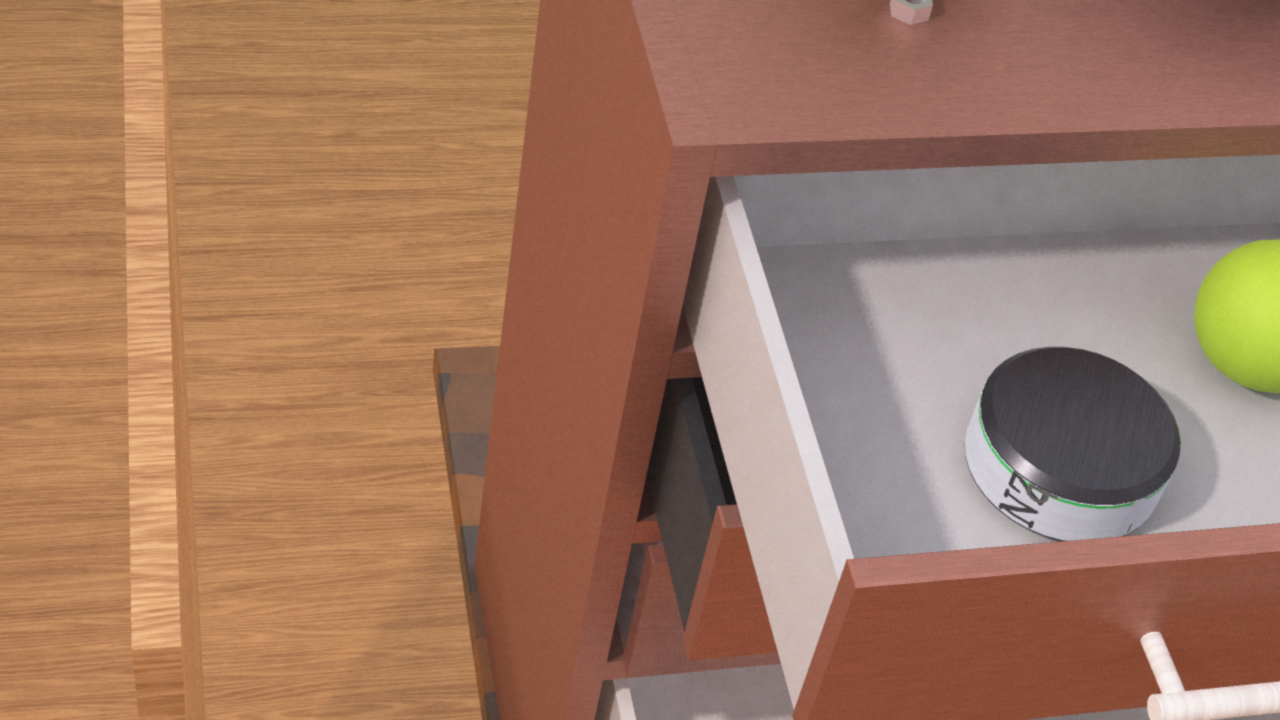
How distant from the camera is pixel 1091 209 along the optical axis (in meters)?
0.955

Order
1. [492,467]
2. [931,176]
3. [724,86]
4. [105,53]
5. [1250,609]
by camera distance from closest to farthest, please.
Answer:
[1250,609] < [724,86] < [931,176] < [492,467] < [105,53]

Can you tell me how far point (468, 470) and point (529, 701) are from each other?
296 millimetres

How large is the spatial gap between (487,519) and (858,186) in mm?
509

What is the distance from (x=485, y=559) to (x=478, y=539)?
0.031 meters

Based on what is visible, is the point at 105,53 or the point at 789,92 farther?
the point at 105,53

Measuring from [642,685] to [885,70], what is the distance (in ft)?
1.615

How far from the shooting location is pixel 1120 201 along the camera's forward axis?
0.954m

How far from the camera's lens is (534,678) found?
1191 mm

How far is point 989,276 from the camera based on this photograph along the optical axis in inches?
36.89

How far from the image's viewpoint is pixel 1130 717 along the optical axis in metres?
1.232

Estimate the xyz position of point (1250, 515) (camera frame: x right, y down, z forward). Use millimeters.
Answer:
(260, 66, 861)

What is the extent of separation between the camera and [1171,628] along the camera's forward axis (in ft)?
2.446

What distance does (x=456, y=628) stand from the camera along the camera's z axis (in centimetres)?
246.9

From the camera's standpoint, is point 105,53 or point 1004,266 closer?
point 1004,266

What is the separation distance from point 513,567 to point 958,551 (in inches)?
22.90

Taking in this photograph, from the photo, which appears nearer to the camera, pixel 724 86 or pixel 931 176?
pixel 724 86

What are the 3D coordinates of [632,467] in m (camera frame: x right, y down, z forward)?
(-0.003, 0.050, 0.940)

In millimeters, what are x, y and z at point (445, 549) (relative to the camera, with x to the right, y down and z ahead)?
(-245, 239, 2545)

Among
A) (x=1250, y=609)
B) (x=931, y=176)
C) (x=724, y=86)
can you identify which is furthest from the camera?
(x=931, y=176)

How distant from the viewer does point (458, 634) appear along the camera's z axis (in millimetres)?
2464

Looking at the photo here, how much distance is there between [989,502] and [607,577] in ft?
0.762

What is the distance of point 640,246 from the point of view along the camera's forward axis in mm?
854
